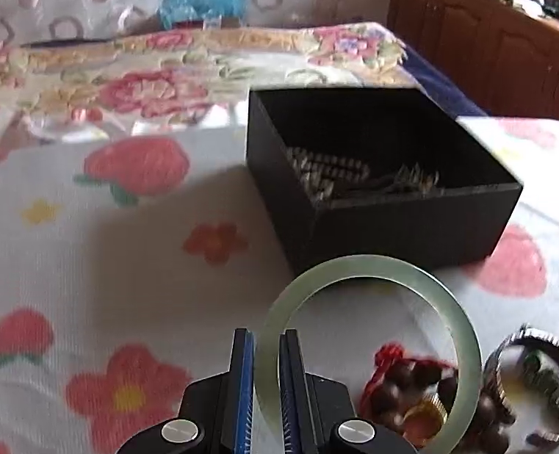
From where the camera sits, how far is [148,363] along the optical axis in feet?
0.618

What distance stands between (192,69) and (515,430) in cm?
114.0

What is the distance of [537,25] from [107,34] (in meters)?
1.763

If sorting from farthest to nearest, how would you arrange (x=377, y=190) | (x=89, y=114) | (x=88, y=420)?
(x=89, y=114) → (x=377, y=190) → (x=88, y=420)

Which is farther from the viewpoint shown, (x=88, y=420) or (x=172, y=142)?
(x=172, y=142)

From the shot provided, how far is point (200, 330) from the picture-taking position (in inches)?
8.05

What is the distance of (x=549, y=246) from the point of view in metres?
0.273

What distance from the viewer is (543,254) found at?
26.6 cm

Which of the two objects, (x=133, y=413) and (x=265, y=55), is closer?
(x=133, y=413)

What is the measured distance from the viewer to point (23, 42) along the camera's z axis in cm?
167.7

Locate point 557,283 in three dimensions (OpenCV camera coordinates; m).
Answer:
(0.177, 0.035, 0.246)

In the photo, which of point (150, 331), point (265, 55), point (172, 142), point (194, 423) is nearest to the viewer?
point (194, 423)

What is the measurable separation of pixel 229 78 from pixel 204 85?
77 millimetres

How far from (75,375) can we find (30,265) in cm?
8.0

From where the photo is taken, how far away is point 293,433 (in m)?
0.081

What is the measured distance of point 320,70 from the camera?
1.194m

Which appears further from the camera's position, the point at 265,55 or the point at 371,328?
the point at 265,55

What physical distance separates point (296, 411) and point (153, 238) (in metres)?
0.181

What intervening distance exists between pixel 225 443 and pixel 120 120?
0.866 meters

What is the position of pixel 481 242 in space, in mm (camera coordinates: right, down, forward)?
(116, 8, 241)

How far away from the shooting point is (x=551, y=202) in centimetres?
31.5

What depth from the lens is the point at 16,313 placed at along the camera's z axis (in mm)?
198

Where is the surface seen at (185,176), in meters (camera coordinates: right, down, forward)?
(-0.062, -0.034, 0.296)
